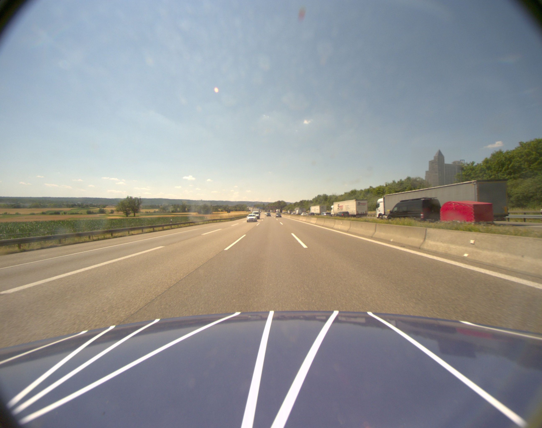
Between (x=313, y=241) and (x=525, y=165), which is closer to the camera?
(x=313, y=241)

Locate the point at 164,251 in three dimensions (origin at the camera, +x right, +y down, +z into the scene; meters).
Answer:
(-5.39, 1.76, 9.56)

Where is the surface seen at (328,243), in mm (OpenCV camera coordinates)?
(2963, 1416, 9982)

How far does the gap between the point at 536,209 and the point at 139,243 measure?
4046cm

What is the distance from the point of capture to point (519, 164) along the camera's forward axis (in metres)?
32.5

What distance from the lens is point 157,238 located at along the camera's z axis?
1501cm

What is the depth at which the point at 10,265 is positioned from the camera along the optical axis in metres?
7.68

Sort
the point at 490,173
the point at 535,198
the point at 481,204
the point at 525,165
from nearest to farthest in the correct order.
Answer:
the point at 481,204 → the point at 535,198 → the point at 525,165 → the point at 490,173

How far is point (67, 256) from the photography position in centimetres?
903

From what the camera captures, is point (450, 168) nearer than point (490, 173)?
Yes

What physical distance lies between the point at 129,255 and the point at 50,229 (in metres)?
22.1

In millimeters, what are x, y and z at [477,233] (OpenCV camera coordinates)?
(7237, 611, 6694)

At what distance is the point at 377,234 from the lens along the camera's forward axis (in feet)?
34.0

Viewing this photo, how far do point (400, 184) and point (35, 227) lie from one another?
7958 centimetres

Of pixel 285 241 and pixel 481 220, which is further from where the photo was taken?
pixel 481 220

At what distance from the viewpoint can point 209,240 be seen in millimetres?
12901

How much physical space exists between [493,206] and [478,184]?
4458mm

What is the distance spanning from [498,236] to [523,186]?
3676 cm

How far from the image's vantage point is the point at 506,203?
53.1 ft

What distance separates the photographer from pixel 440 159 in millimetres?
26282

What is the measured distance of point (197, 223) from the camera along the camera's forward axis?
35.6 meters

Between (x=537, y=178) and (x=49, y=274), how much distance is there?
49947mm

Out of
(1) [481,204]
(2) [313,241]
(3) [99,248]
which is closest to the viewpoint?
(2) [313,241]
